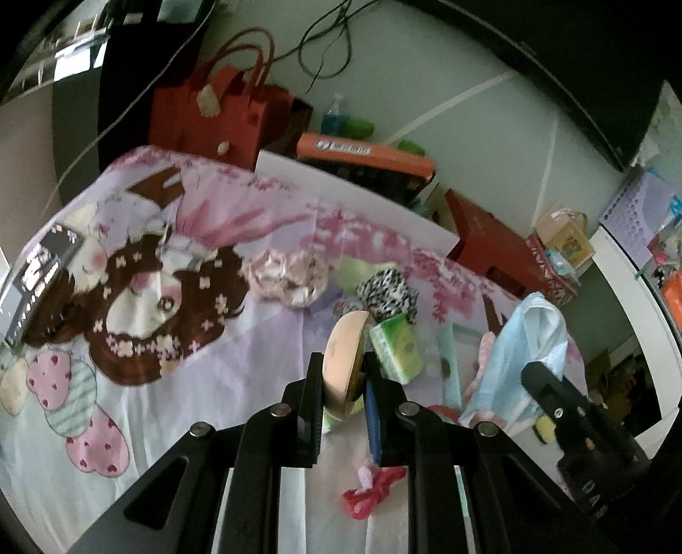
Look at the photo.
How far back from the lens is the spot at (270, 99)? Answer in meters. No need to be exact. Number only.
0.37
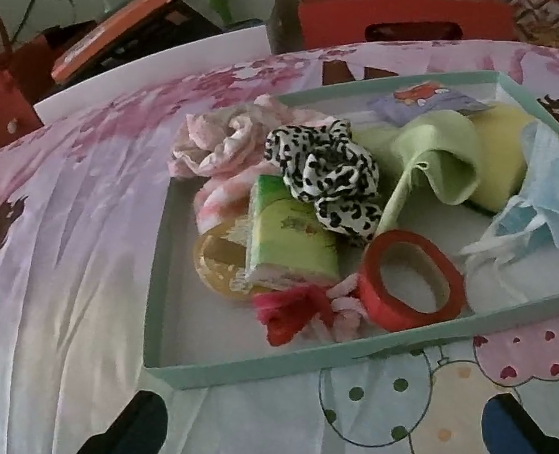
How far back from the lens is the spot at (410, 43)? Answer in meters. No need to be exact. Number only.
0.43
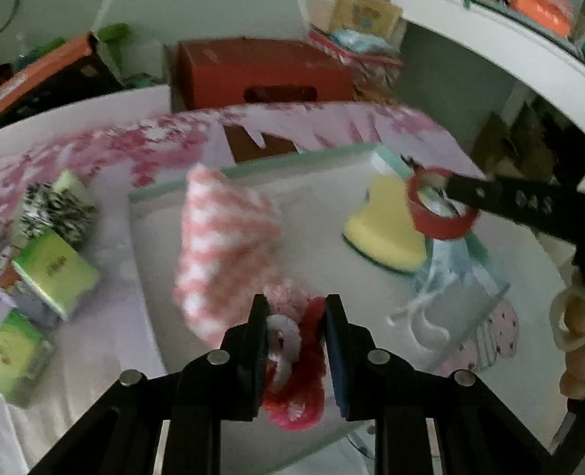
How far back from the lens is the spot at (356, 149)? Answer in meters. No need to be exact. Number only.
0.33
